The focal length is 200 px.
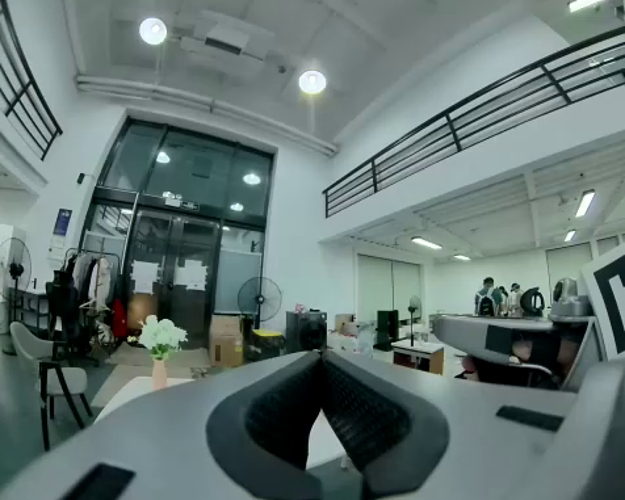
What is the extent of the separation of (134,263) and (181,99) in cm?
364.6

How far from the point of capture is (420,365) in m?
2.432

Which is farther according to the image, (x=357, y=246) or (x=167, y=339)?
(x=357, y=246)

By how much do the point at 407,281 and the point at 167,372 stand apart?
7250 millimetres

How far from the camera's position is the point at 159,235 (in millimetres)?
3400

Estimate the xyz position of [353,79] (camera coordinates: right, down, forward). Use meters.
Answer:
(0.955, -4.084, 3.870)

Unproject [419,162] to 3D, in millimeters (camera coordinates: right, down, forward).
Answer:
(1789, -1495, 2961)

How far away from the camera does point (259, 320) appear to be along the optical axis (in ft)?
12.688

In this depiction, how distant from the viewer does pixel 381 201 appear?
3.362 metres

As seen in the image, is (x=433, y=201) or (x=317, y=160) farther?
(x=317, y=160)

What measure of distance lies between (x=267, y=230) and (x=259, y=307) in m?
1.698

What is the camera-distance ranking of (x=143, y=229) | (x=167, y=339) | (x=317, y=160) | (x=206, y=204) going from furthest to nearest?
(x=317, y=160)
(x=206, y=204)
(x=143, y=229)
(x=167, y=339)

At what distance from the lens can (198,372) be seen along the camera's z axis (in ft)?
7.904

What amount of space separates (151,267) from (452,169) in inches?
207.77

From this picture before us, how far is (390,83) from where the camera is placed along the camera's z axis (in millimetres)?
3457

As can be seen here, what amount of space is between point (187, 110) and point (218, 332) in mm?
4872

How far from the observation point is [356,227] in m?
3.889

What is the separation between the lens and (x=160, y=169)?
3.637 m

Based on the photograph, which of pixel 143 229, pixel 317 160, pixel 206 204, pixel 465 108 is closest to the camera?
pixel 465 108

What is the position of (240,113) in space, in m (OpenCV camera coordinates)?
(-1.677, -3.191, 4.020)

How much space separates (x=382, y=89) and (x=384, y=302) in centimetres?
581.4

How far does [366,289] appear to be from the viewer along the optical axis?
566.8 centimetres

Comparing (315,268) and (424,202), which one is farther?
(315,268)
